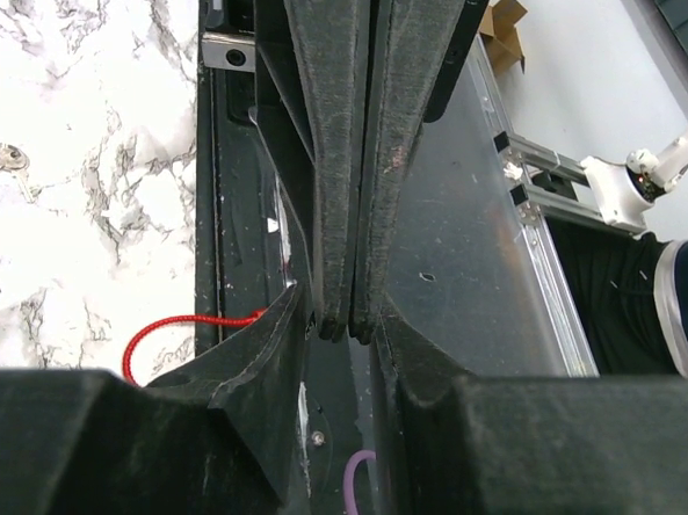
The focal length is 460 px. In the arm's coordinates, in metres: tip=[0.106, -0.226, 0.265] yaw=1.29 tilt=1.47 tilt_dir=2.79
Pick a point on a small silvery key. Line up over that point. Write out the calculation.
Small silvery key: at (7, 158)
Where the gripper would land: (159, 425)
Gap right in the image ~ -0.153 m
Gap up in the image ~ 0.172 m
Image right, in the arm's axes = (cos(yaw), sin(yaw)) = (cos(1.29), sin(1.29)) = (0.277, 0.961)
Image up, in the arm's axes = (-sin(yaw), cos(yaw)) = (-0.961, 0.277)
Move = gap right * image right + gap up * image up = -0.153 * (0.277, 0.961) + 0.172 * (-0.961, 0.277) = (-0.208, -0.099) m
Goal = tip + move = (0.106, -0.226) + (-0.208, -0.099) = (-0.102, -0.325) m
Length of the move = sqrt((-0.208)**2 + (-0.099)**2) = 0.230 m
Lined up before the move (within 0.02 m)? 0.230 >= 0.02, so no
